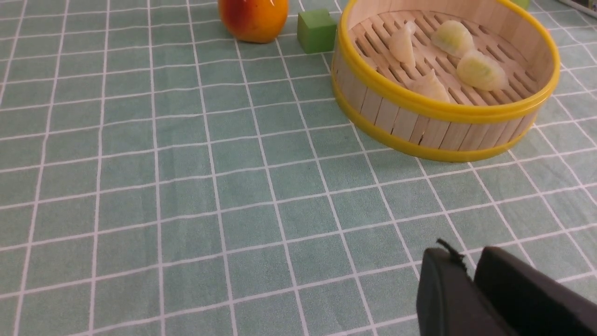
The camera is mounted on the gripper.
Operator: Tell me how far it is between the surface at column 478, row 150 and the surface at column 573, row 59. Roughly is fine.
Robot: roughly 24 cm
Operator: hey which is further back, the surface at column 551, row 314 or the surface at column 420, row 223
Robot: the surface at column 420, row 223
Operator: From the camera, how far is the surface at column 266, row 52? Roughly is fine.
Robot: roughly 49 cm
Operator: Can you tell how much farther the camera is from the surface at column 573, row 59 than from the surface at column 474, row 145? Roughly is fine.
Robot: roughly 13 cm
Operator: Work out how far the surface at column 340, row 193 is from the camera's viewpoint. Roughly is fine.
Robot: roughly 38 cm
